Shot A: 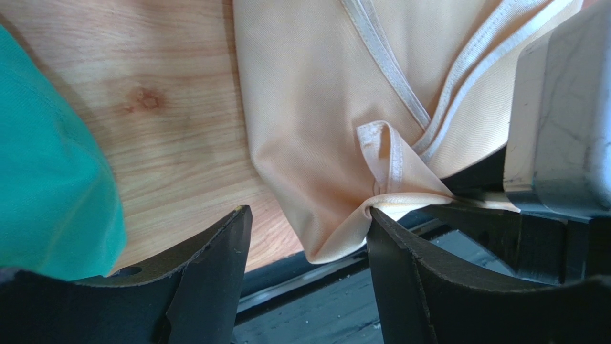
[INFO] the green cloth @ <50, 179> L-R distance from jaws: 8.2 cm to the left
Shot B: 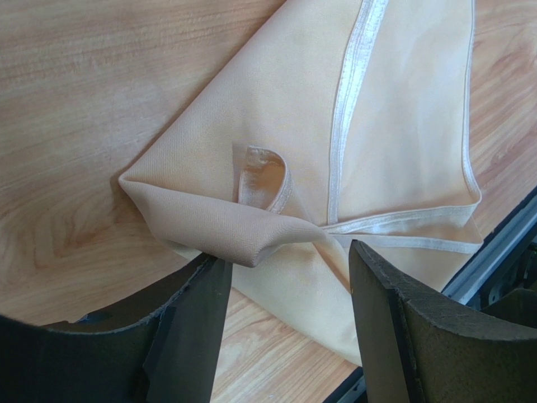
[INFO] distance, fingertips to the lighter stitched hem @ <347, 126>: 9.5 cm
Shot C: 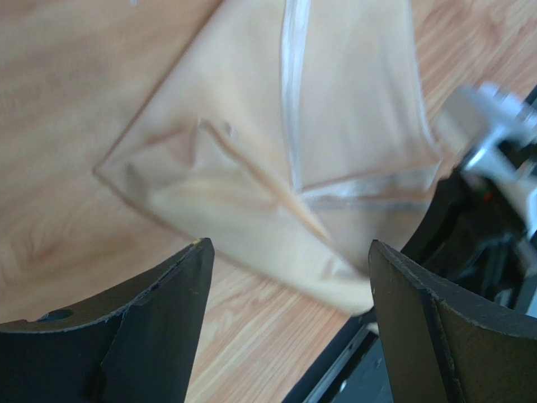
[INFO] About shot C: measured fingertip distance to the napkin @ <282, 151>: 10.4 cm
